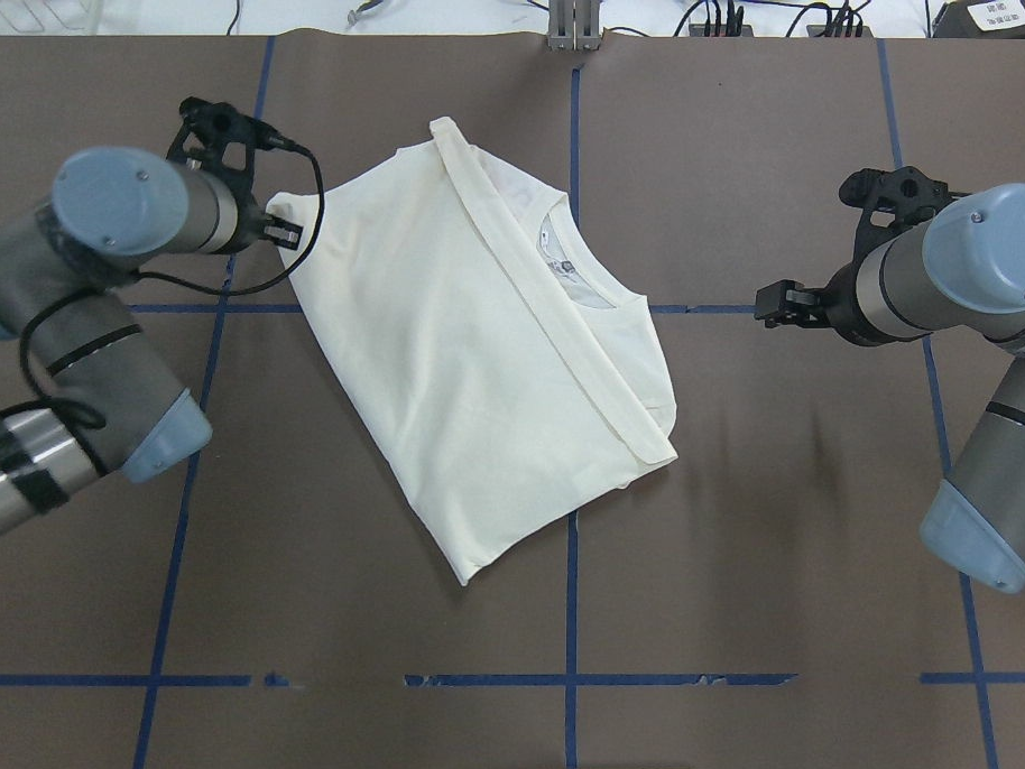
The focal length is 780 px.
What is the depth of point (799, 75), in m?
1.02
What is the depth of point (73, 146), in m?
0.97
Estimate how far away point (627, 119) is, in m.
0.99
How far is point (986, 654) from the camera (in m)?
0.77
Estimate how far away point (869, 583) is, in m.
0.79
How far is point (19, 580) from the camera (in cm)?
78.6
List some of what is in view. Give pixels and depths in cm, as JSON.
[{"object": "aluminium frame post", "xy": [573, 25], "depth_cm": 99.0}]
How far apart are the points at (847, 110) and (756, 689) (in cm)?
71.6
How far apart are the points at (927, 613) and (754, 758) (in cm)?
22.7
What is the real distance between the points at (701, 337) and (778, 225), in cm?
17.8
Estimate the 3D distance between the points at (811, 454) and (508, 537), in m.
0.33
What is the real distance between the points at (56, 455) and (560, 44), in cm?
75.4
